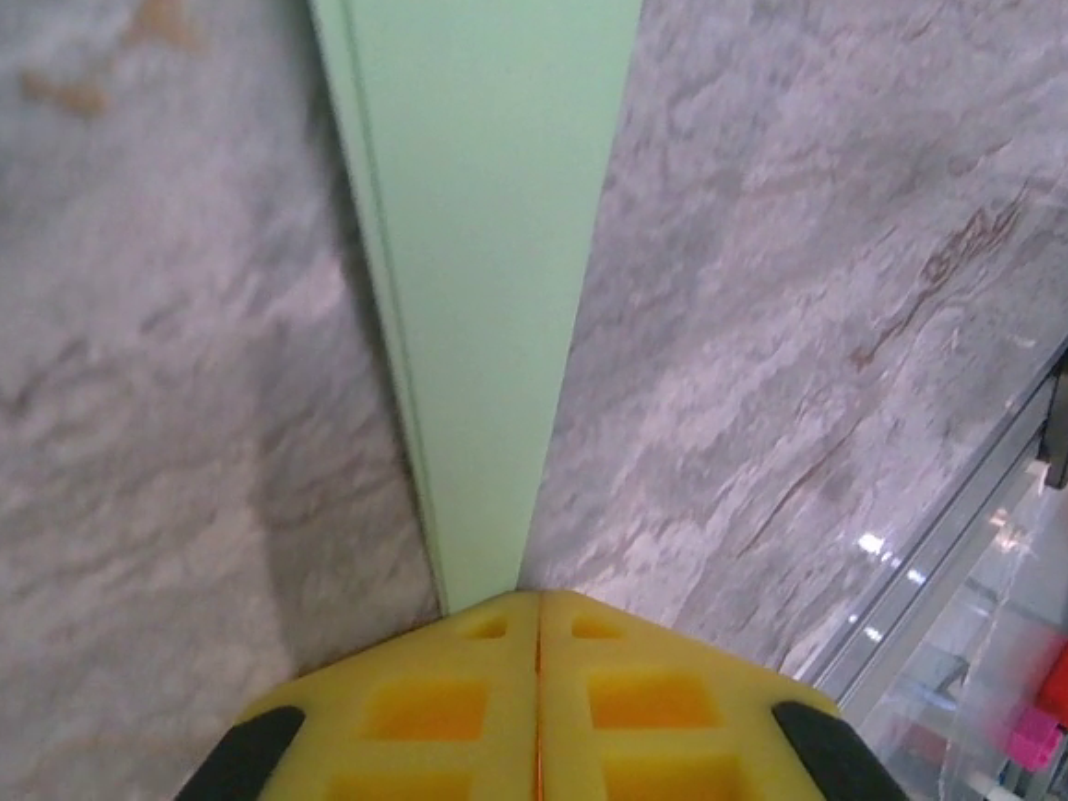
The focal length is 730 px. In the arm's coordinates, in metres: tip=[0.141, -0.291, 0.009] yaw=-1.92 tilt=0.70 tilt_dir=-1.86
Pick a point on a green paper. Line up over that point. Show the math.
Green paper: pixel (478, 34)
Going straight down, the gripper lands at: (527, 627)
Offset right in the picture ≈ -0.008 m
Offset up in the picture ≈ 0.069 m
Picture right, in the arm's axes = (cos(yaw), sin(yaw)) = (cos(-1.92), sin(-1.92)) = (-0.342, -0.940)
Picture up, in the arm's axes = (-sin(yaw), cos(yaw)) = (0.940, -0.342)
Move = offset right * picture right + offset up * picture up = -0.008 * (-0.342, -0.940) + 0.069 * (0.940, -0.342) = (0.068, -0.016) m
Target = tip + move = (0.141, -0.291) + (0.068, -0.016) = (0.209, -0.307) m
Distance to move = sqrt(0.068^2 + (-0.016)^2) = 0.070 m
Lined up before moving (within 0.02 m)? 0.070 >= 0.02, so no
